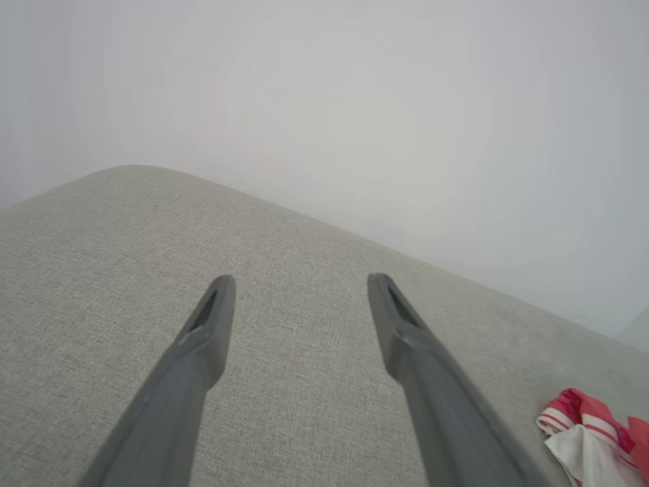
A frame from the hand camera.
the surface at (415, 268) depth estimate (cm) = 45.8
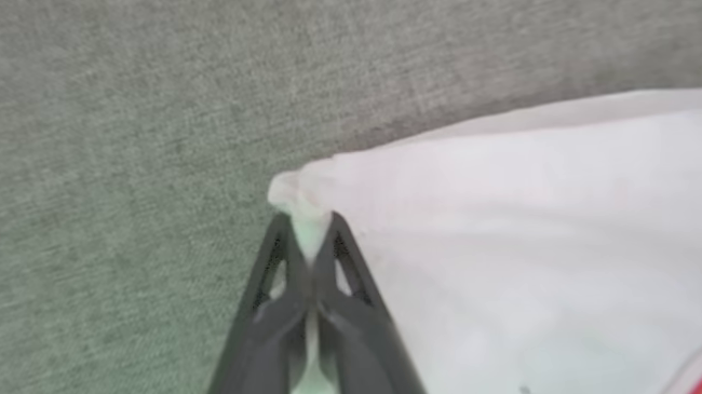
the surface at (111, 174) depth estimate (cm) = 11.1
